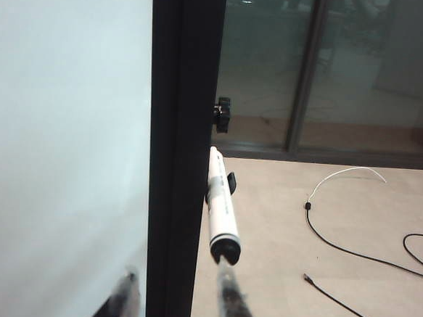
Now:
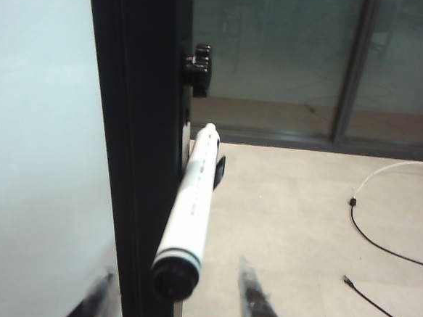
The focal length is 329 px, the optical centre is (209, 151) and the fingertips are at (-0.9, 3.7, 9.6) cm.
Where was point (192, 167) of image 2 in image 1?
[215, 182]
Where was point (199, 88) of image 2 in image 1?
[222, 127]
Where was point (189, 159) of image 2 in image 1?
[209, 176]
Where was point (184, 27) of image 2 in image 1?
[215, 87]
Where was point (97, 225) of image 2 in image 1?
[132, 231]
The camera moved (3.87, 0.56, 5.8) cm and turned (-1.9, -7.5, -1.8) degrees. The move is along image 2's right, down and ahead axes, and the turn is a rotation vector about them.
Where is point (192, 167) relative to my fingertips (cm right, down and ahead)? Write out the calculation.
Match in image 1: (215, 182)
Lens distortion: small
With the camera's turn undone = (215, 182) rotated by (1.9, 7.5, 1.8) degrees = (258, 172)
Disparity in x = 258 − 192 = 66 px
Pixels from centre = 258 − 209 = 49 px
Depth = (focal length × move right − pixels from centre × move ahead) / disparity = (329 × 3.87 − 49 × 5.8) / 66 = (1273.23 − 284.2) / 66 = 989.03 / 66 = 15.0 cm
Right of the camera = (x − centre x) × depth / focal length = (192 − 209) × 15.0 / 329 = -0.8 cm
Down from the camera = (y − centre y) × depth / focal length = (167 − 151) × 15.0 / 329 = 0.7 cm
Offset = (right, down, depth) − fingertips = (-0.8, 0.7, 15.0) − (-0.9, 3.7, 9.6) = (0.1, -3.0, 5.4) cm
Between the fingers? no
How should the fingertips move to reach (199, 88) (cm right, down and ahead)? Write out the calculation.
Match in image 1: (222, 127)
Lens distortion: small
With the camera's turn undone = (222, 127) rotated by (1.9, 7.5, 1.8) degrees = (267, 117)
Disparity in x = 267 − 199 = 68 px
Pixels from centre = 267 − 209 = 58 px
Depth = (focal length × move right − pixels from centre × move ahead) / disparity = (329 × 3.87 − 58 × 5.8) / 68 = (1273.23 − 336.4) / 68 = 936.83 / 68 = 13.8 cm
Right of the camera = (x − centre x) × depth / focal length = (199 − 209) × 13.8 / 329 = -0.4 cm
Down from the camera = (y − centre y) × depth / focal length = (88 − 151) × 13.8 / 329 = -2.6 cm
Offset = (right, down, depth) − fingertips = (-0.4, -2.6, 13.8) − (-0.9, 3.7, 9.6) = (0.5, -6.3, 4.2) cm
Between the fingers? no
